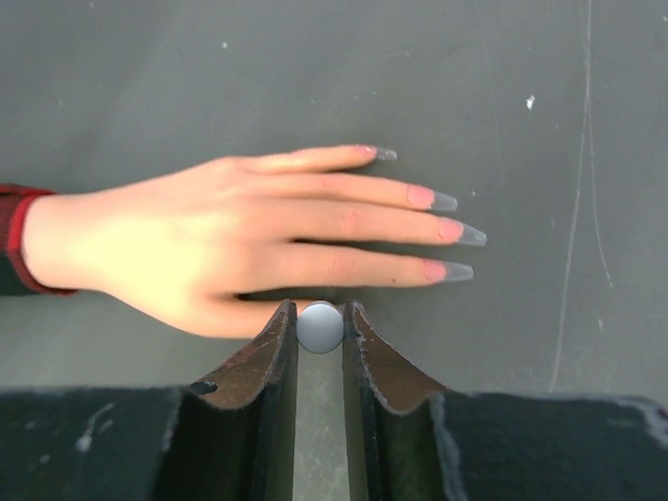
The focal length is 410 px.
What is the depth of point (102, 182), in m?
0.235
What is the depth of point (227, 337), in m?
0.188
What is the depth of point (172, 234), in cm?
17.8
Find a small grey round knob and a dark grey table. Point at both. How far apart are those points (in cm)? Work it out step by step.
Small grey round knob: pixel (319, 328), depth ≈ 12.6 cm
Dark grey table: pixel (157, 84), depth ≈ 23.9 cm
Difference in the image plane ≈ 15.8 cm
Depth difference = 23.9 - 12.6 = 11.3 cm
Total distance = sqrt(difference in the image plane^2 + depth difference^2) = sqrt(15.8^2 + 11.3^2) = 19.4 cm
